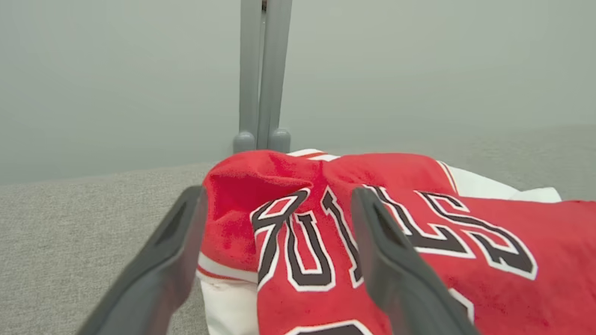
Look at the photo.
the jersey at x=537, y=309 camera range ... 0.157 metres
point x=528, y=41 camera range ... 0.747 metres
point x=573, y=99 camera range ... 0.892 metres
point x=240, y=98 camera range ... 0.607 metres
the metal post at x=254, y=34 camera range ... 0.557 metres
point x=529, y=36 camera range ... 0.739 metres
